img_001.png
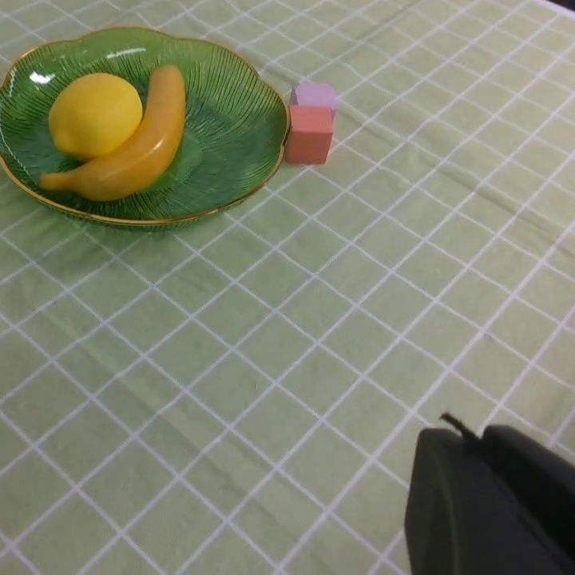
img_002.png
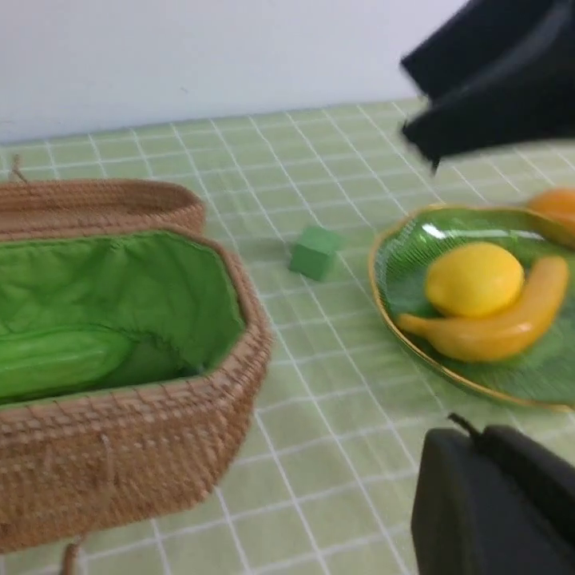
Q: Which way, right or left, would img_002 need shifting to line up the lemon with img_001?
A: Left
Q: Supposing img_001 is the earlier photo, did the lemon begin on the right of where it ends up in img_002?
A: No
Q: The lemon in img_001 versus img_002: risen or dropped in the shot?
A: Risen
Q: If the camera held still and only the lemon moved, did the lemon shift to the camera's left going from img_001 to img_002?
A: No
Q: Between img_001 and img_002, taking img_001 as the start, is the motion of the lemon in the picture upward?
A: No
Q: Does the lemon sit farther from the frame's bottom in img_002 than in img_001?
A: No
